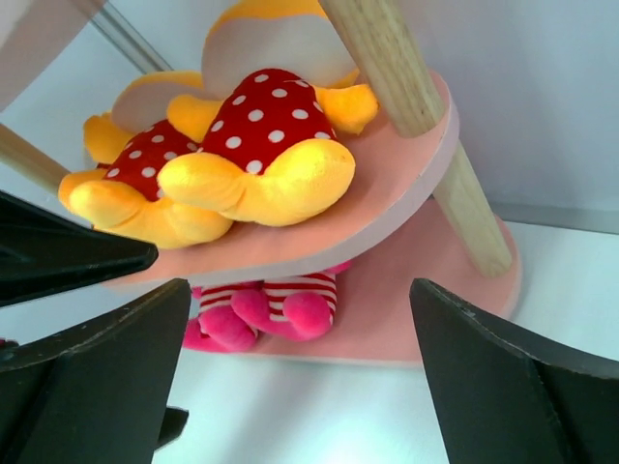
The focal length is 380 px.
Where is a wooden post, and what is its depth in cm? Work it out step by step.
Position in the image: (17, 154)
Edge pixels: (20, 171), (36, 148)
Size in pixels = √((36 − 20)² + (171 − 148)²) = 28 px
Real size ≈ 2.7 cm
Distance from the camera = focal length × real size / size in pixels = 380 × 2.7 / 28 = 36.6 cm
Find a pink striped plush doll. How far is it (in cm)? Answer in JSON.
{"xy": [293, 308], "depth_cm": 33.7}
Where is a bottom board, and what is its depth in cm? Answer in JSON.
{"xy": [372, 333], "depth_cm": 35.2}
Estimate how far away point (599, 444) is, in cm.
5.9
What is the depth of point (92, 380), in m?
0.081
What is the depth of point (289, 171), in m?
0.190
